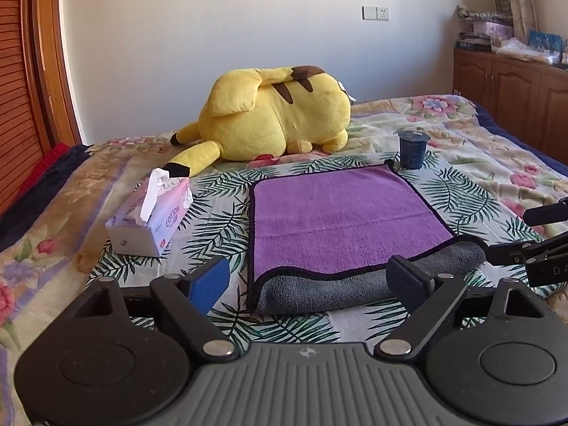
Query: What's the camera depth reading for the yellow plush toy?
Result: Its depth is about 70.1 centimeters.
Query: Whats the length of the dark blue cup
Result: I'd guess 8.2 centimeters.
Query: What distance is the tissue box from the camera at?
Result: Its depth is about 36.8 centimeters.
Query: How much is the distance from the tissue box at pixel [152, 222] to the towel at pixel [343, 222]?
Result: About 27.3 centimeters.
